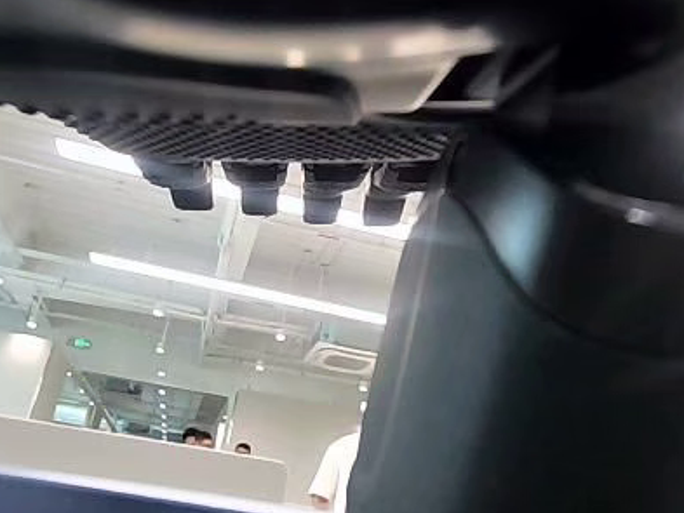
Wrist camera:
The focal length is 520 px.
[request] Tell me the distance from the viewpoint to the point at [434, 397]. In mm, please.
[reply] 55 millimeters
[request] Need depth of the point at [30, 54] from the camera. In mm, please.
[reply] 47 millimeters
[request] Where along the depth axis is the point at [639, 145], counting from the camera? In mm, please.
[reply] 49 millimeters
